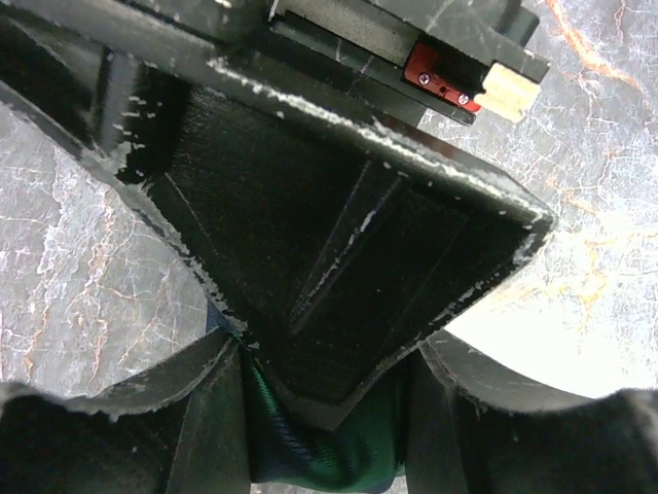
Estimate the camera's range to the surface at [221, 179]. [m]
0.073m.
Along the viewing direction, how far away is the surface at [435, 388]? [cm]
8.7cm.
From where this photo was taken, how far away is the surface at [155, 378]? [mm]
81mm.
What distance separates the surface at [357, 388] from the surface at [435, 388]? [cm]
1.9cm.
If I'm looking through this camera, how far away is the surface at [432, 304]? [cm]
7.9cm.
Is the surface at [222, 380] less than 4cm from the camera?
No.
